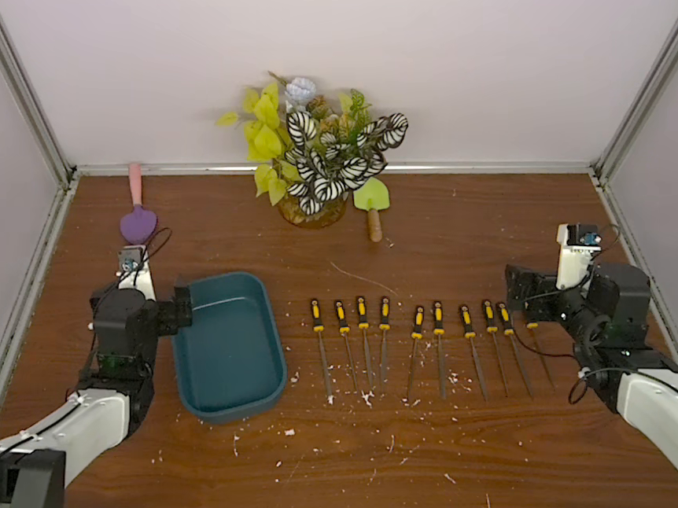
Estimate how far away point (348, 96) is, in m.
1.032
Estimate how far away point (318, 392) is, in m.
0.920
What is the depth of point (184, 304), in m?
0.842
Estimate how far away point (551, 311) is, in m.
0.794
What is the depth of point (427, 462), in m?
0.851
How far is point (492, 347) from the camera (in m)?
0.965
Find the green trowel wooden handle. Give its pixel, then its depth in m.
(374, 197), 1.193 m
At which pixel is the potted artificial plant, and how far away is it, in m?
(308, 152), 0.901 m
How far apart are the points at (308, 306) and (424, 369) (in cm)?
22.3
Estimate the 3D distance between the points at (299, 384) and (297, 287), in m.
0.191
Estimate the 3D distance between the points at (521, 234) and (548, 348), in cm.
25.3
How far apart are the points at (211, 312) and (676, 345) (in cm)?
83.3
